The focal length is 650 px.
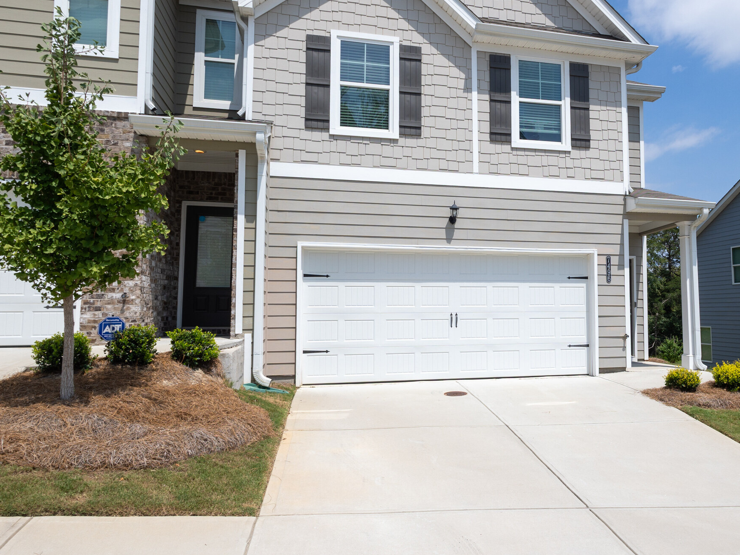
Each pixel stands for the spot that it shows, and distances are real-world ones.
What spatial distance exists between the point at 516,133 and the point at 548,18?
236cm

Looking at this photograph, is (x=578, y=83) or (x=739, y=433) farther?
(x=578, y=83)

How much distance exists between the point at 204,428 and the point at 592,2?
941 cm

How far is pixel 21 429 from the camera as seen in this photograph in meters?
5.77

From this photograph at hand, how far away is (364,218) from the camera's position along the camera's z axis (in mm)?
10124

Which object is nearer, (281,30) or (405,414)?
(405,414)

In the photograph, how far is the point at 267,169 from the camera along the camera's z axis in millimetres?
9895

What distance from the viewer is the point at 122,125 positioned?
9.57 metres

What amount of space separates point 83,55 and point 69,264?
14.1 feet

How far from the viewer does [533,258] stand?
10650 millimetres

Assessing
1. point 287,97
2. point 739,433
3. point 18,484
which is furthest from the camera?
point 287,97

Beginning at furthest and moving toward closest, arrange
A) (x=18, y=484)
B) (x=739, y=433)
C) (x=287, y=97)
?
(x=287, y=97) > (x=739, y=433) > (x=18, y=484)

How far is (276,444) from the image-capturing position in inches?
266

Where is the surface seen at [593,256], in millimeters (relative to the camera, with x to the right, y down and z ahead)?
(3786, -353, 10611)

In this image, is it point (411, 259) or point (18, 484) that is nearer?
point (18, 484)

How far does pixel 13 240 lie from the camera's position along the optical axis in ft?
19.8

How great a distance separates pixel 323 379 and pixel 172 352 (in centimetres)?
260

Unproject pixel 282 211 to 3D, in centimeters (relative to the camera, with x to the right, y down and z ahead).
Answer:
(-123, -98, 997)

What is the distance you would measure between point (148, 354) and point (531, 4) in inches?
332

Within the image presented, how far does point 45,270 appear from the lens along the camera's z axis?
624 cm

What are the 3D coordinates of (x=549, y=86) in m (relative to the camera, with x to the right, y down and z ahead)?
(3.06, -3.26, 10.75)

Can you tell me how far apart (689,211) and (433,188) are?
4536 millimetres

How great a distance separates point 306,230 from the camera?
999 cm
